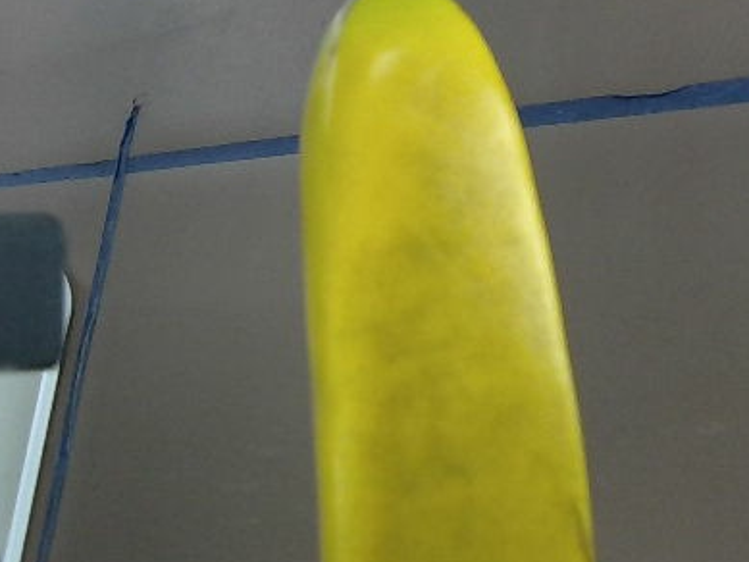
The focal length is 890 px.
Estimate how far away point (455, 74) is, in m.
0.12
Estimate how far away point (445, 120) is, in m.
0.12
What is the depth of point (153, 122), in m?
0.51
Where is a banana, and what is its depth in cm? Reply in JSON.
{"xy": [453, 472], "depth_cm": 10.5}
